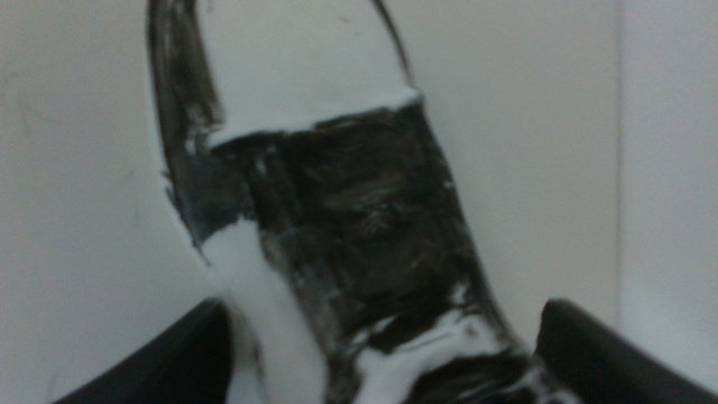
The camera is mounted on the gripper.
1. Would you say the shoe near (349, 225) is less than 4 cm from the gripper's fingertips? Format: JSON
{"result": false}
